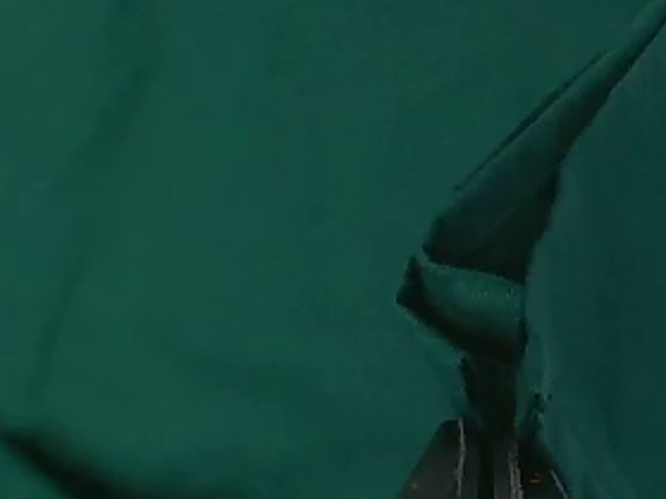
The camera's distance to the pack at (192, 127) comes out to 11 inches.
The camera is separated from pixel (366, 385) by 10 inches.
The image puts pixel (438, 473) at a depth of 5 inches.
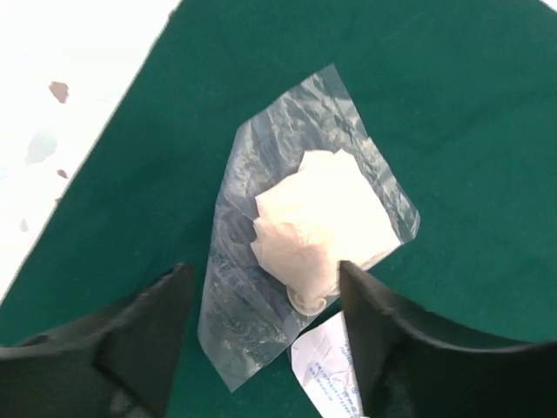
The camera's distance to pixel (177, 82) comes out to 7 inches.
The camera is separated from pixel (213, 192) by 7 inches.
The image puts pixel (168, 44) at a depth of 7 inches.
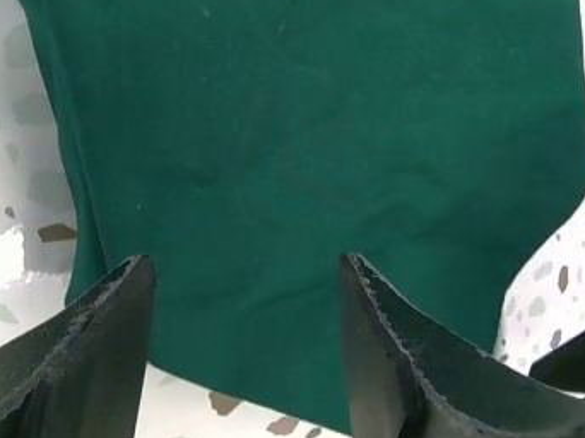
The camera's distance to pixel (209, 334) comes out to 11 inches.
The camera is separated from pixel (89, 79) by 9 inches.
The image puts pixel (221, 134) at a depth of 10 inches.
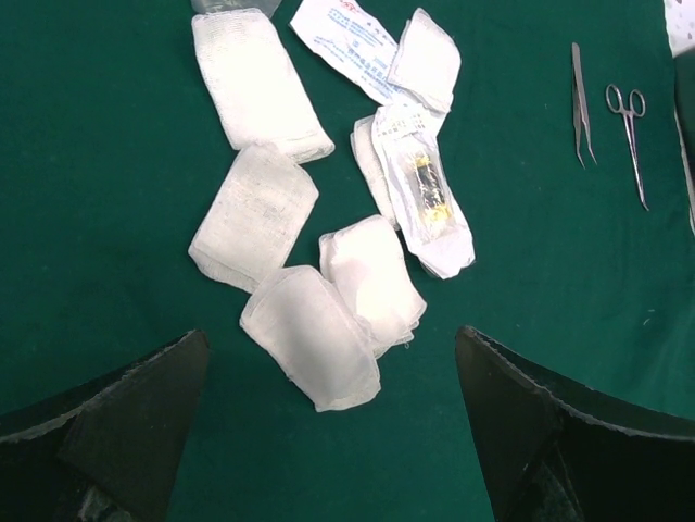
The camera's distance to the wrapper at (345, 38) comes out to 10 inches.
The camera is separated from pixel (396, 460) by 10 inches.
The image puts pixel (668, 446) at a depth of 2 inches.
